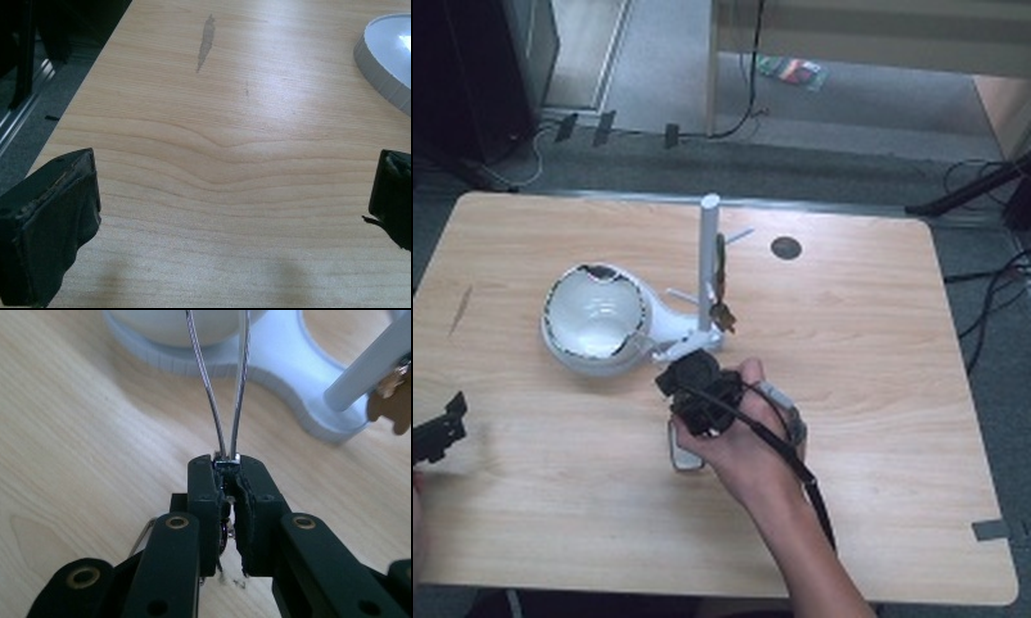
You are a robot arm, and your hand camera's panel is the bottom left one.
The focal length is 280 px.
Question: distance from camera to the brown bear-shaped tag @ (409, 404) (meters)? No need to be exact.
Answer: The camera is 0.16m from the brown bear-shaped tag @ (409, 404).

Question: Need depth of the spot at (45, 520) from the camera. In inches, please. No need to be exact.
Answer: It's about 7in away.

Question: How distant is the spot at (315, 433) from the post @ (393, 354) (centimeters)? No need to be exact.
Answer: Just about 7cm.

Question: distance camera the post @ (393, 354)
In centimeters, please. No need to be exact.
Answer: Approximately 15cm.

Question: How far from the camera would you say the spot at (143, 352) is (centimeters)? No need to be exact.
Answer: Looks like 20cm.

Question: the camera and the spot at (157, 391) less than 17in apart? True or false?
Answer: true

